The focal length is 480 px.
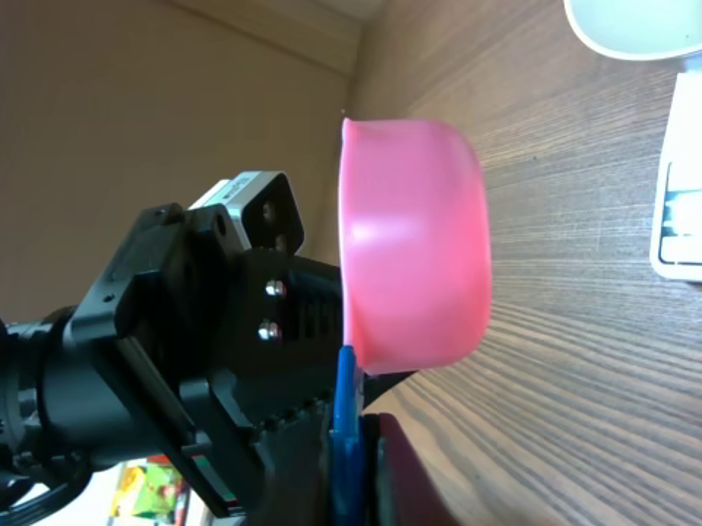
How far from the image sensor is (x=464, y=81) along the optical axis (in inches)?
20.11

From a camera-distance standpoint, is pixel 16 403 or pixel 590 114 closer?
pixel 16 403

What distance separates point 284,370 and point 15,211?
0.81m

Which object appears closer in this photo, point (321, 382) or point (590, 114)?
point (321, 382)

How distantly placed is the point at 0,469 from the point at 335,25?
913 mm

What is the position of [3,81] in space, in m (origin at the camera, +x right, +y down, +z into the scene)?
(-0.542, -0.284, 0.733)

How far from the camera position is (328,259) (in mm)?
788

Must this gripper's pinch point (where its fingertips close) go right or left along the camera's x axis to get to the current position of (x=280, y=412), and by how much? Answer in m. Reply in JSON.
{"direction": "left", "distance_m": 0.021}

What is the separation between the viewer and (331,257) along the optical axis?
0.78 meters

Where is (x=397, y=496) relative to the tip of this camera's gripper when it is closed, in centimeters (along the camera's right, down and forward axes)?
(0.6, -0.4, -3.3)

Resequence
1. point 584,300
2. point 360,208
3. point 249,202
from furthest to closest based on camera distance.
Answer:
1. point 584,300
2. point 249,202
3. point 360,208

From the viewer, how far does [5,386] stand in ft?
0.48

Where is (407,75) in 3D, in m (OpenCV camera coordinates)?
(0.080, -0.265, 0.666)

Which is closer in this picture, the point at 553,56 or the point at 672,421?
the point at 672,421

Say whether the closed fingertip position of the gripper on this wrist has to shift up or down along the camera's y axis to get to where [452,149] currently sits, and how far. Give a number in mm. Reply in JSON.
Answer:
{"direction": "up", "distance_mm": 63}

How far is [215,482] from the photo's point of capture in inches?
6.05

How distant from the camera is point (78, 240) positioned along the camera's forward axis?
775 millimetres

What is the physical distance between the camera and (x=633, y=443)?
0.25 metres

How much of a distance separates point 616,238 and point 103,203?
76.1 centimetres

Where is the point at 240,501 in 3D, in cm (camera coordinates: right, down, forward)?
(-3.7, 8.0, 15.9)

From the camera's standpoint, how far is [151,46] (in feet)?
2.62

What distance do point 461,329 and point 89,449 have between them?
0.12 m

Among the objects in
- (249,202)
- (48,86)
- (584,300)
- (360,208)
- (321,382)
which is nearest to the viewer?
(360,208)

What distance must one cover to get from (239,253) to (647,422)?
22.8 cm

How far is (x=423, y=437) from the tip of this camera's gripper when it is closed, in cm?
36.5

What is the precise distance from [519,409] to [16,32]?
2.918ft

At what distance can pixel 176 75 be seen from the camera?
31.96 inches
